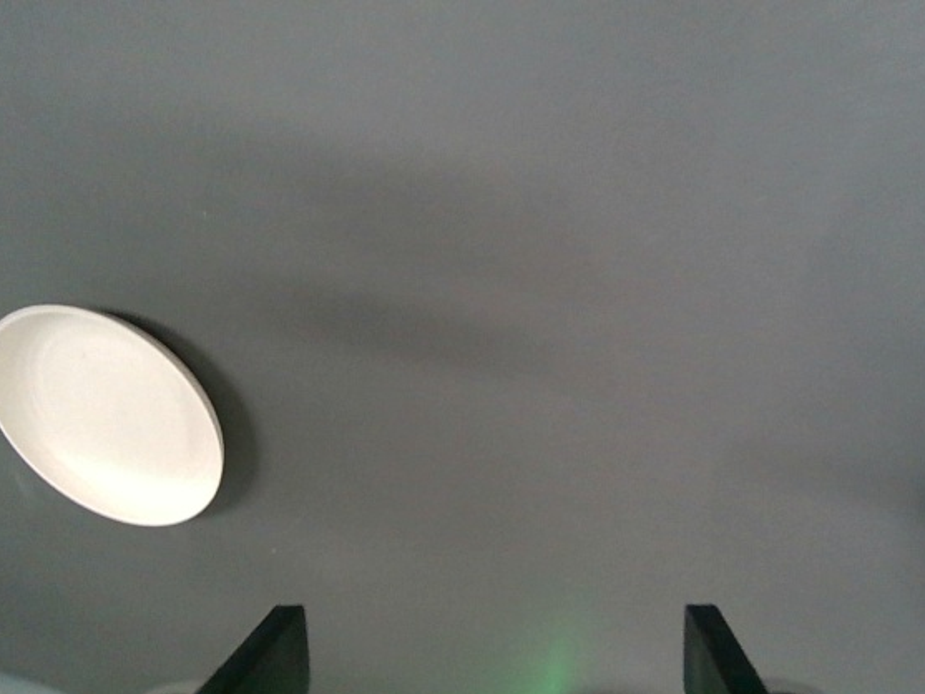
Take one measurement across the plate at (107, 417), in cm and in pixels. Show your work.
Actual size ≈ 20.2 cm
Edge pixels: (6, 315), (201, 510)
Apparent size = √((201 − 6)² + (510 − 315)²) = 276 px
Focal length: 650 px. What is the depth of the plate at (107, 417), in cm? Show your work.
Depth = focal length × actual size ÷ apparent size = 650 × 20.2 ÷ 276 = 47.6 cm
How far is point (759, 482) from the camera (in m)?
0.46
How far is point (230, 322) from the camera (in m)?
0.47
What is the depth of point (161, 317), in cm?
47.2
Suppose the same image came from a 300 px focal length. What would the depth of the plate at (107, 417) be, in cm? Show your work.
Depth = focal length × actual size ÷ apparent size = 300 × 20.2 ÷ 276 = 22.0 cm
